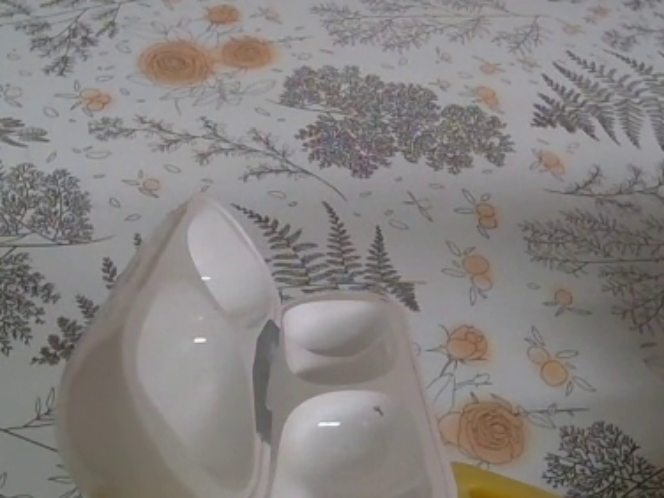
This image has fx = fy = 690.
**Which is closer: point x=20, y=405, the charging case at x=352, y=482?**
the charging case at x=352, y=482

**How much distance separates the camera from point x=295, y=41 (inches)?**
approx. 16.2 in

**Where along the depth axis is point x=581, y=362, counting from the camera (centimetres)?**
approx. 29.8 cm

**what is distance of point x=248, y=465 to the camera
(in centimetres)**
approx. 6.6 cm

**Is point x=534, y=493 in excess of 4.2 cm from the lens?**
yes

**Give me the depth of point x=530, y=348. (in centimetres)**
approx. 29.9 cm

